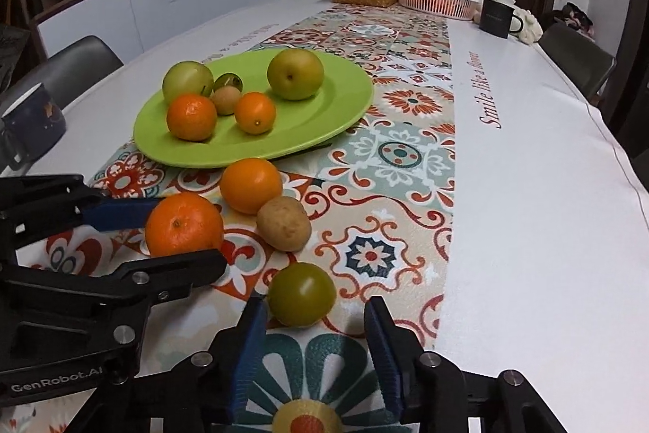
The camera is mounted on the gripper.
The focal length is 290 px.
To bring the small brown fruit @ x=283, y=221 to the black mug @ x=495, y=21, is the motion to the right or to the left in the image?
right

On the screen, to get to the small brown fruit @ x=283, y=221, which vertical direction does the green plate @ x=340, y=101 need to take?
down

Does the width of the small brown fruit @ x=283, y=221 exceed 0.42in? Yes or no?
yes

